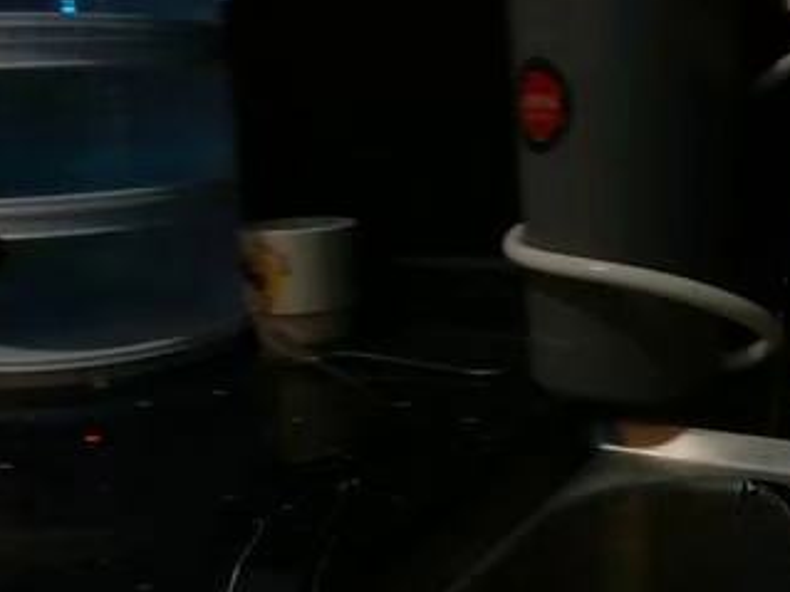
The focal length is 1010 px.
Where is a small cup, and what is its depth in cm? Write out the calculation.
Pixel: (298, 258)
Endpoints: (298, 219), (298, 345)
Size in pixels = 345 - 219 = 126 px
True size ~ 8.6 cm
Distance = focal length * true size / size in pixels = 1010 * 8.6 / 126 = 68.9 cm
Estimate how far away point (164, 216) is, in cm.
63.2
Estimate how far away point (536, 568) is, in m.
0.46
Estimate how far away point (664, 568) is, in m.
0.50
